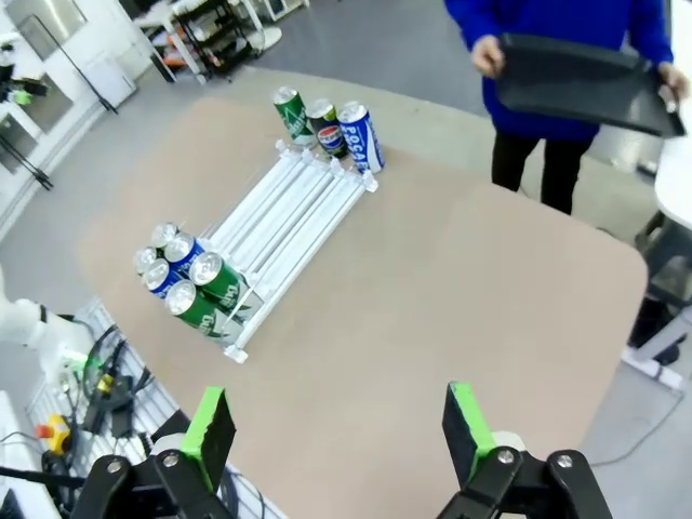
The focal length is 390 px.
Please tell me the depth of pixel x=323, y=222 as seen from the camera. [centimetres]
67 centimetres.
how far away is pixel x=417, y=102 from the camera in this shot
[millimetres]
2057 millimetres.
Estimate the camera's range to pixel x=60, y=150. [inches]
126 inches.
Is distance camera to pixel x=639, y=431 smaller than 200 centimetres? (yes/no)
Yes.
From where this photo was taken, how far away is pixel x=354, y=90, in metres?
2.26 metres.
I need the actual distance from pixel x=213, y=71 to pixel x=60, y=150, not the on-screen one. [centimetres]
203 centimetres.
